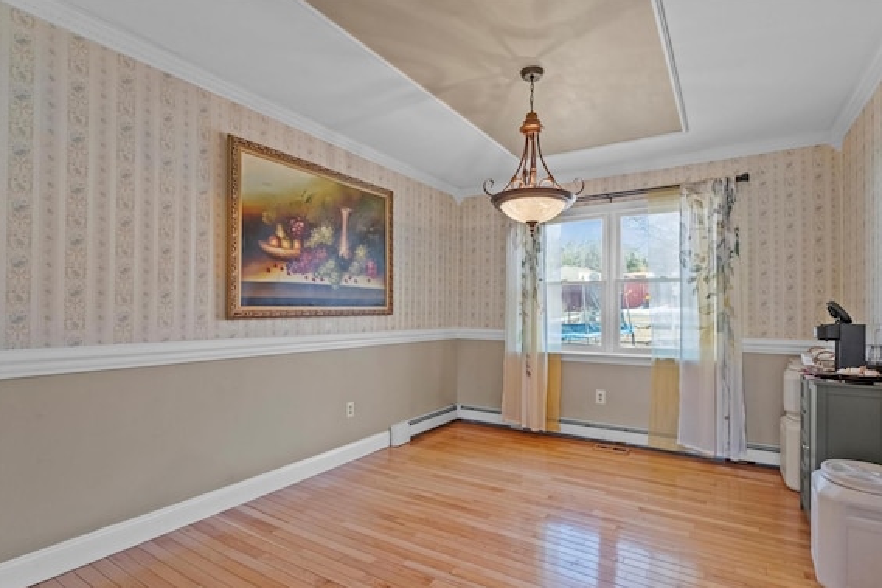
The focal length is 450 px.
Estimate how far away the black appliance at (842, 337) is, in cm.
244.9
